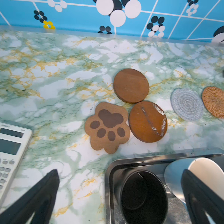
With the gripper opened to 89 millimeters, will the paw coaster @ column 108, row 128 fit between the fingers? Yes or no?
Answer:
No
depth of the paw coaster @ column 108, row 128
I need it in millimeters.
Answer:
325 millimeters
